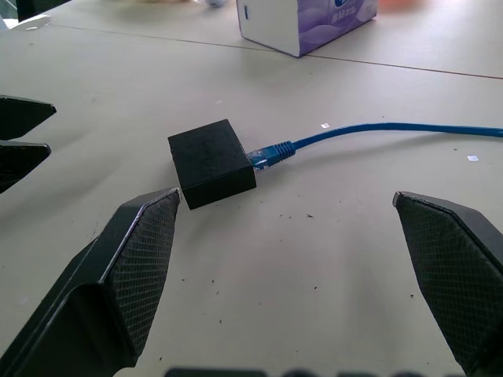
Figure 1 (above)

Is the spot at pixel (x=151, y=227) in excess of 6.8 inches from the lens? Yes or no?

No.

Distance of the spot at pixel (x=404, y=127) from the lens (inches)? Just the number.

7.6

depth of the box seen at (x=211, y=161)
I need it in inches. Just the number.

7.2

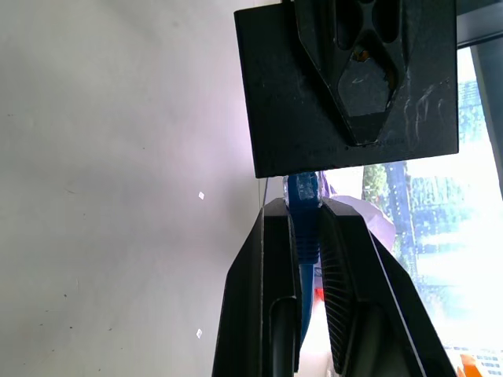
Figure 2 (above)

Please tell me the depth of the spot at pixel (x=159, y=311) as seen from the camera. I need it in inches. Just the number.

7.3

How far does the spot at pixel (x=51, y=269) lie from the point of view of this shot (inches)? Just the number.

5.2

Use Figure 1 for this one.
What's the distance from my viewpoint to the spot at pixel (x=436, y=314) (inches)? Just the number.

3.1

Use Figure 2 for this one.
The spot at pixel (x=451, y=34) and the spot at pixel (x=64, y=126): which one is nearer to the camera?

spot at pixel (x=451, y=34)

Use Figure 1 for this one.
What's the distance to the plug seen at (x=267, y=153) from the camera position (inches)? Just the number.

7.4

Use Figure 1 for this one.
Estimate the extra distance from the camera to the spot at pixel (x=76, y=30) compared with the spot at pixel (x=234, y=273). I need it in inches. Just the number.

13.1

